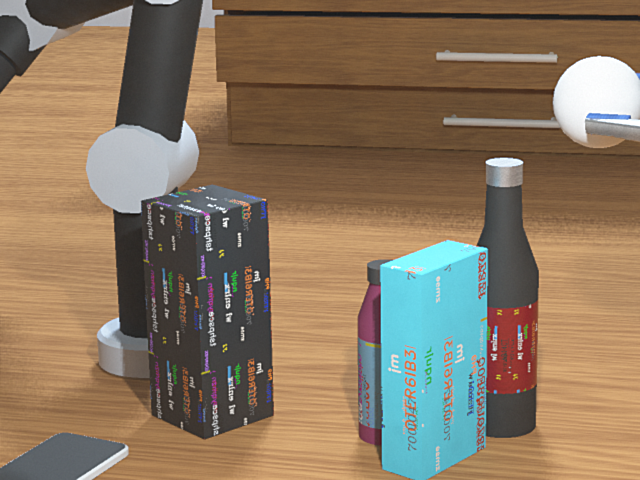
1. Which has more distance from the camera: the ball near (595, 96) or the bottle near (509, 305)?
bottle
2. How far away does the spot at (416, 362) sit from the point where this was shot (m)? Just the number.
1.25
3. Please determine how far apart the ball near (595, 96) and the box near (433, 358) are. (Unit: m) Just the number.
0.25
